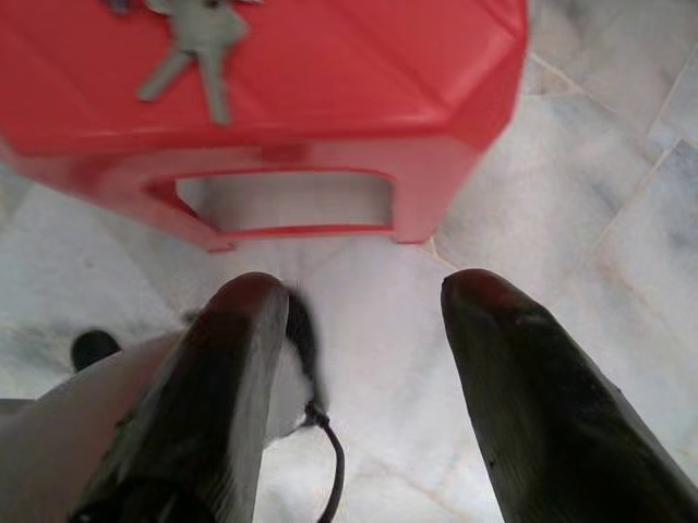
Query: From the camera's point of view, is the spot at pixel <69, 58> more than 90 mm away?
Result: yes
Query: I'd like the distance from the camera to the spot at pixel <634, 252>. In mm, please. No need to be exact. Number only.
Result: 615
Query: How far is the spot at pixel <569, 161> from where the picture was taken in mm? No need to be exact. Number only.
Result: 612
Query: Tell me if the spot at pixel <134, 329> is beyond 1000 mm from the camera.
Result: no
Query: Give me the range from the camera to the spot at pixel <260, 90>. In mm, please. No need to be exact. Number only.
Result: 185
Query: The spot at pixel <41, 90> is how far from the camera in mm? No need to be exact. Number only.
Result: 189
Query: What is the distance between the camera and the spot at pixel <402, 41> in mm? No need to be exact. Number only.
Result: 186
